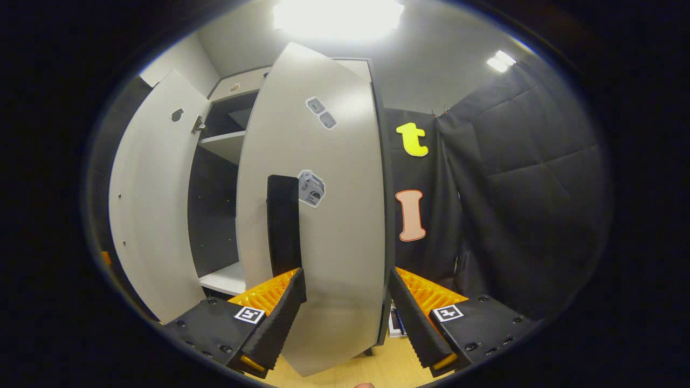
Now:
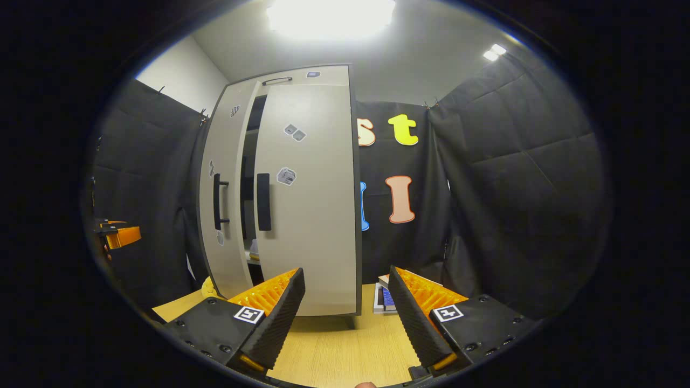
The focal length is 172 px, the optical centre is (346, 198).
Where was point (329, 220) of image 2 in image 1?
[359, 255]
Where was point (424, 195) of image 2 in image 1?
[434, 211]
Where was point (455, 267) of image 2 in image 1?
[466, 281]
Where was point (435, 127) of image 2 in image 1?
[445, 138]
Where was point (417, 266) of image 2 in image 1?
hidden
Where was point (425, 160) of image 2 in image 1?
[435, 173]
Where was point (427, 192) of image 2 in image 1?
[438, 207]
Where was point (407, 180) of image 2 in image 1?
[418, 194]
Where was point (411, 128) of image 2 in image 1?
[420, 138]
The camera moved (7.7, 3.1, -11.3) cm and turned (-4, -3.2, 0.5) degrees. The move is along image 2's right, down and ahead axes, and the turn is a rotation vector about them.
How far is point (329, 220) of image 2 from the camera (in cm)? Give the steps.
In image 1: (359, 255)
Lens distortion: too large to triangulate
Estimated depth ≈ 38.9 cm
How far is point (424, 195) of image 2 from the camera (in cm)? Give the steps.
In image 1: (434, 211)
Lens distortion: too large to triangulate
Estimated depth ≈ 97.1 cm
